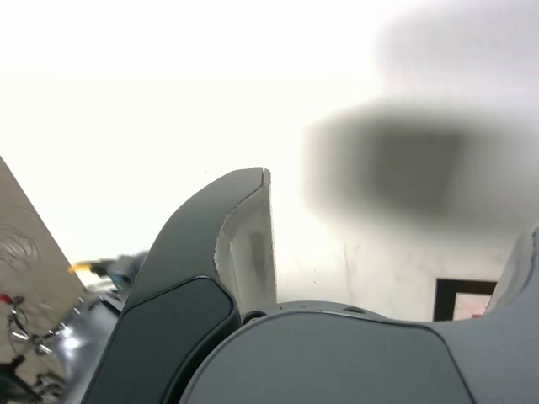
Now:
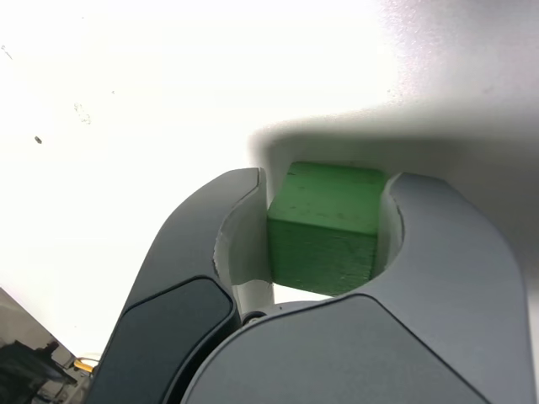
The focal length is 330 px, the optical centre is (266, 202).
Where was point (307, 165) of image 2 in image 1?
out of view
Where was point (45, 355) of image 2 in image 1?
[8, 370]
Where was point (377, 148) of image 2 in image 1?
out of view
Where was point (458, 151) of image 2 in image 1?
out of view
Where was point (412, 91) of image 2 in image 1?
out of view
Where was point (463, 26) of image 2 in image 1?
out of view
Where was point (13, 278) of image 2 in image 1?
[20, 133]
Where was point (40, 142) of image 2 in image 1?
out of view
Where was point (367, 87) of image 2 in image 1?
out of view
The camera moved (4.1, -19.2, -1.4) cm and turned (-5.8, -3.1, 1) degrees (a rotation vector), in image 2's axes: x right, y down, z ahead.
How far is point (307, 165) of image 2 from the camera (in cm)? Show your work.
Match in image 1: out of view, so can't triangulate
Depth ≈ 14.4 cm
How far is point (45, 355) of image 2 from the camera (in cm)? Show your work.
Match in image 1: (8, 370)
Lens distortion: small
Without the rotation = (8, 370) rotated by (5.8, 3.1, -1) degrees = (48, 328)
Shift in y = 328 − 355 = -27 px
Pixels from centre = 328 − 202 = 126 px
Depth = (focal length × move down − pixels from centre × move ahead) / shift = (330 × (-19.2) − 126 × (-1.4)) / (-27) = (-6336 − (-176.4)) / (-27) = -6159.6 / (-27) = 228.1 cm
